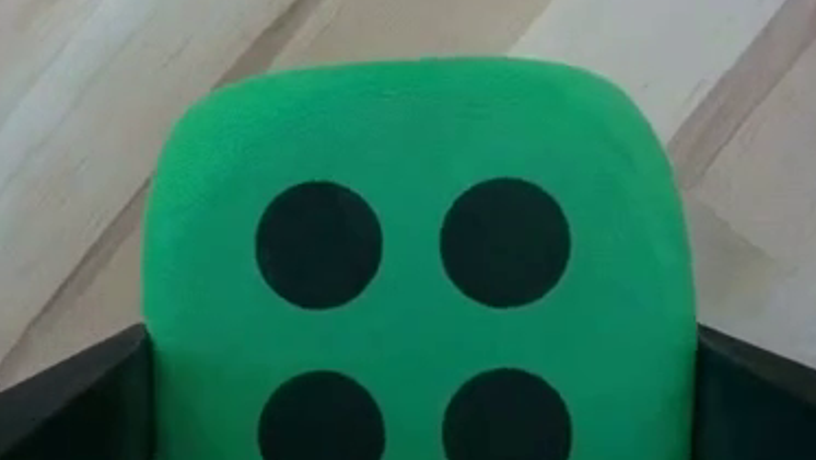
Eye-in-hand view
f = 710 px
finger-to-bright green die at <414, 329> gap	1.7 cm
